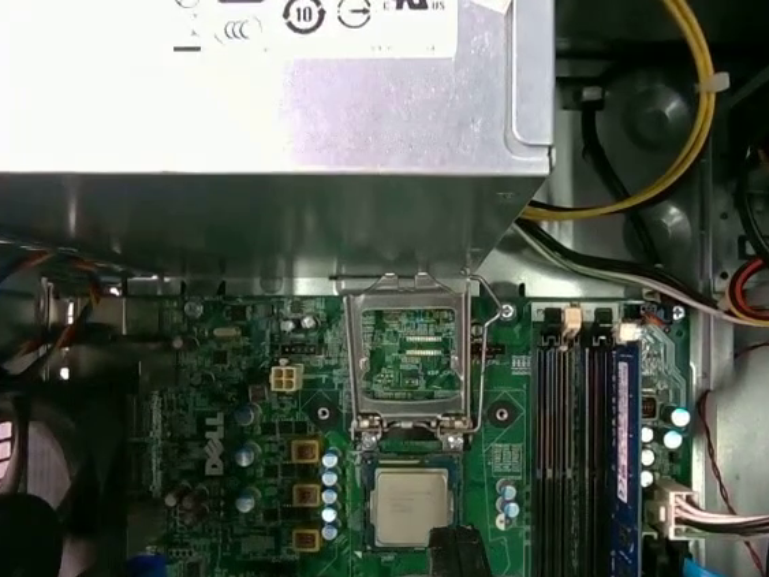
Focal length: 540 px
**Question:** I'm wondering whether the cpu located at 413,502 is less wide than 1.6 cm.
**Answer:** No

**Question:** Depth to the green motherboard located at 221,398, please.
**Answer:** 22.8 cm

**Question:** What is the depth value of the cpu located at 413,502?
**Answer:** 22.2 cm

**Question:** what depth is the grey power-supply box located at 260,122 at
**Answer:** 8.8 cm

